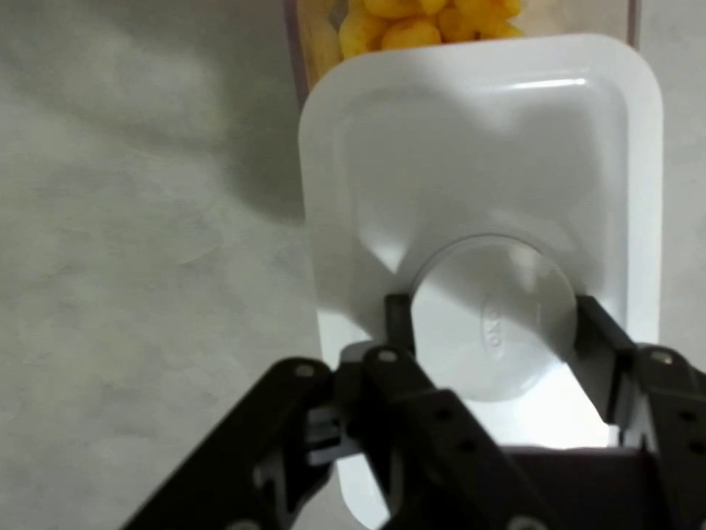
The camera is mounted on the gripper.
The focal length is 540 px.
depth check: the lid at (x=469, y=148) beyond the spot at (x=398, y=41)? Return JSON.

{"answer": false}

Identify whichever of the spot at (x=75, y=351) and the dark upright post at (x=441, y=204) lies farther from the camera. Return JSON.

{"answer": null}

